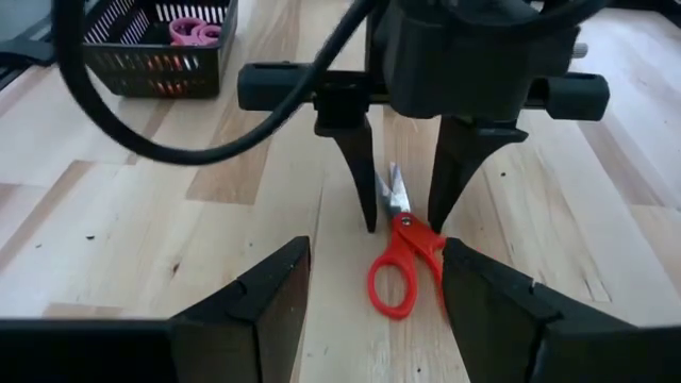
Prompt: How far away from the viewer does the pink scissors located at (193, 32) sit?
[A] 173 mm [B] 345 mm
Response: [B]

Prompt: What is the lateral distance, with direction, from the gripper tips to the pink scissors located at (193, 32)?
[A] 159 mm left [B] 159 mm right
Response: [A]

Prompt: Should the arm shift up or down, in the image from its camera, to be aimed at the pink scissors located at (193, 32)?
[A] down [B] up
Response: [B]

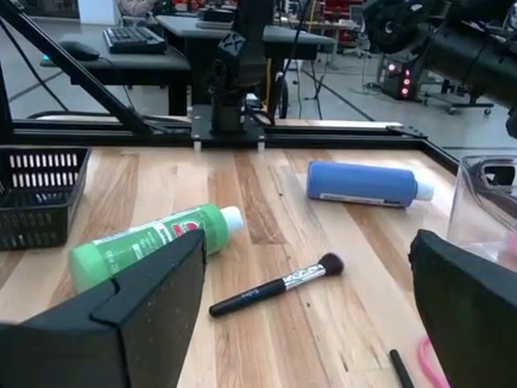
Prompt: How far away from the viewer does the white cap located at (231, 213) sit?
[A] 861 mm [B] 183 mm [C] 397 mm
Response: [C]

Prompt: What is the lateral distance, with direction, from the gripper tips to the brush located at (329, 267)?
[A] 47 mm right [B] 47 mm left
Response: [A]

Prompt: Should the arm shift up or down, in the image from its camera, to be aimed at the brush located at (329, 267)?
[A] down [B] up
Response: [A]

